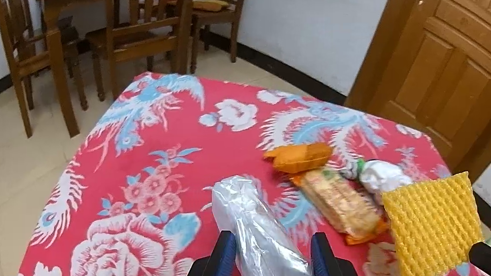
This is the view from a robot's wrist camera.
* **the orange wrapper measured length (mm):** 57
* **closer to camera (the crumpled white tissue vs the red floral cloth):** red floral cloth
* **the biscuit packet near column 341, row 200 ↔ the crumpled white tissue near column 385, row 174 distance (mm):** 66
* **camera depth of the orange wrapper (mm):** 231
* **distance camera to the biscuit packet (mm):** 234
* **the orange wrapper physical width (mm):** 26
